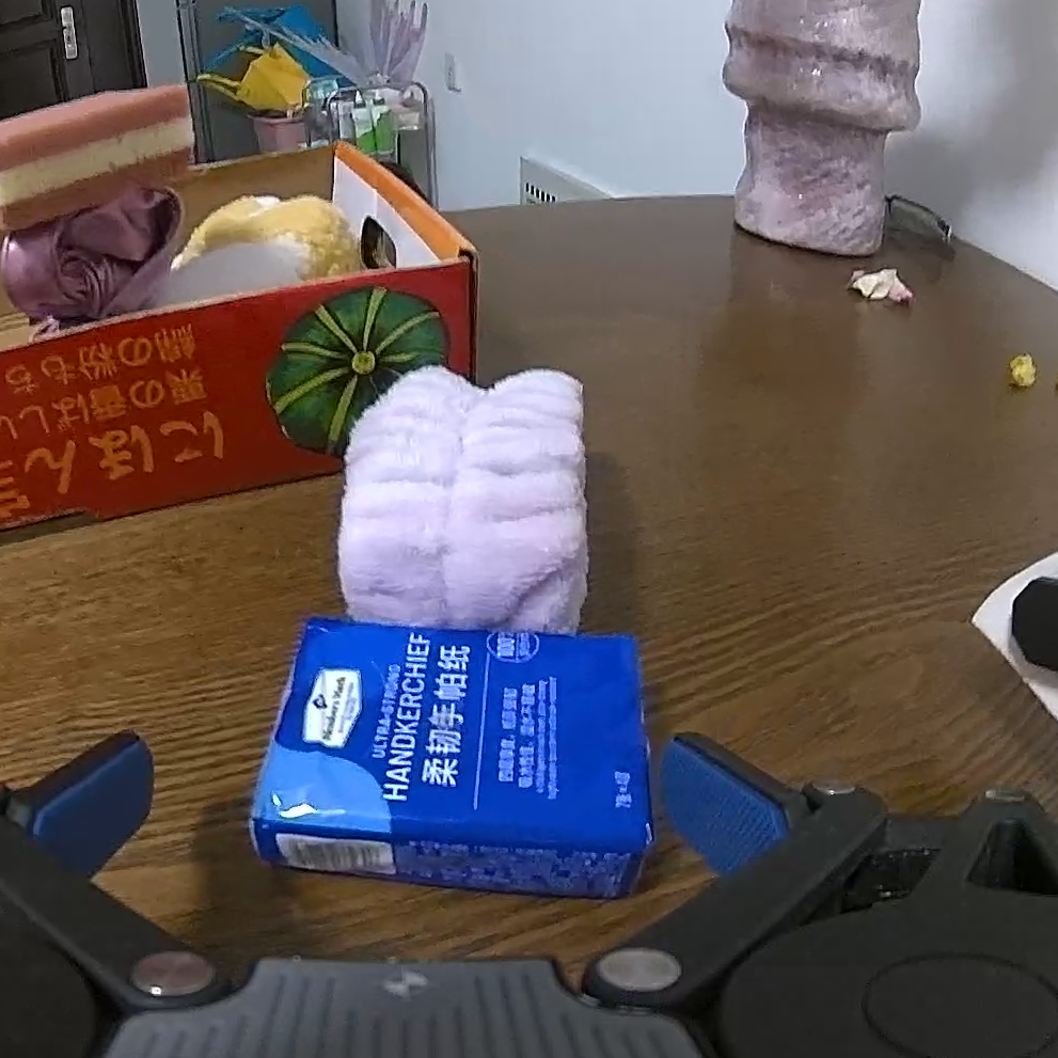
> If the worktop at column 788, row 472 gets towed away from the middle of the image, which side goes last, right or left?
Left
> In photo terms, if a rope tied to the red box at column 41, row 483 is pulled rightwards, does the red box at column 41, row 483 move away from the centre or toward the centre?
Toward the centre
